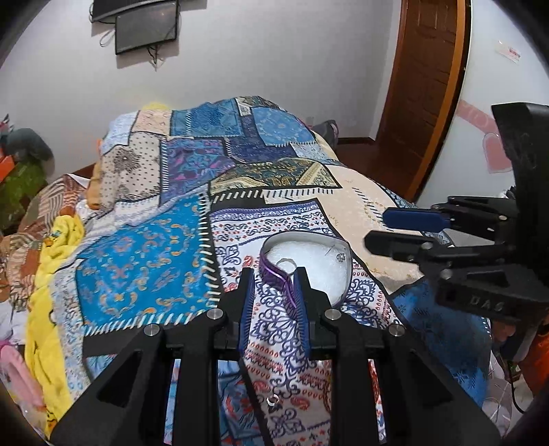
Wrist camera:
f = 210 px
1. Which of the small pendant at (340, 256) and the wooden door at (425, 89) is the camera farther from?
the wooden door
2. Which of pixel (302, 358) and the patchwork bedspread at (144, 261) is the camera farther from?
the patchwork bedspread at (144, 261)
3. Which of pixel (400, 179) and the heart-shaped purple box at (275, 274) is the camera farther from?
pixel (400, 179)
